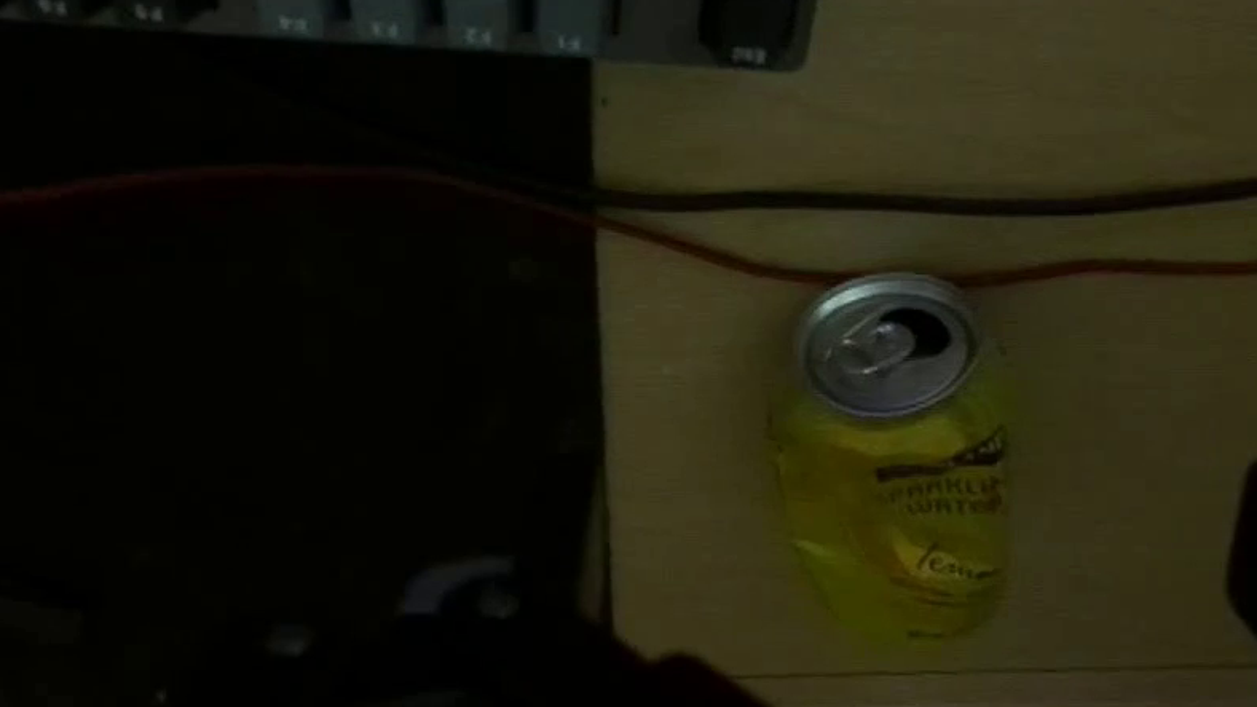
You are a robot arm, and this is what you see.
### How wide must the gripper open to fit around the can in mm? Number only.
72

